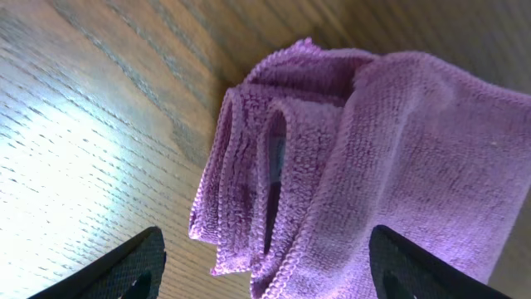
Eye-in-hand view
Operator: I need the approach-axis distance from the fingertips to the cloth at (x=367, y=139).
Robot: Roughly 0.017 m.
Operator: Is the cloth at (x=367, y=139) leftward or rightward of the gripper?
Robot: Should be right.
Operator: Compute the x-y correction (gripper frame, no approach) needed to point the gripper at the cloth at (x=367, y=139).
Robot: It's 0.037 m to the right and 0.034 m up in the gripper's frame.
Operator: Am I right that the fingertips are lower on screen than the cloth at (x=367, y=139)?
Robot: Yes.
